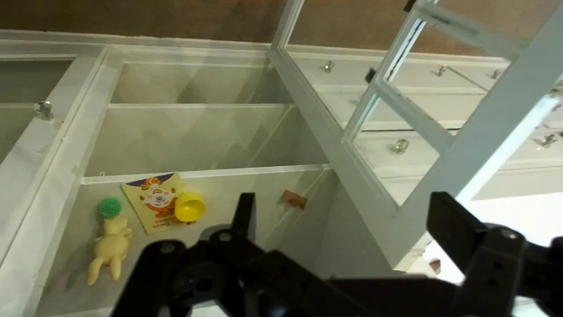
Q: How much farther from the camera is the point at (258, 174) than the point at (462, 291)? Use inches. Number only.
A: 22.8
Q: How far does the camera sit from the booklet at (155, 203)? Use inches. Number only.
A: 25.0
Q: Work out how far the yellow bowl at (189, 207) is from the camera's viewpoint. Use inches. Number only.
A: 24.8
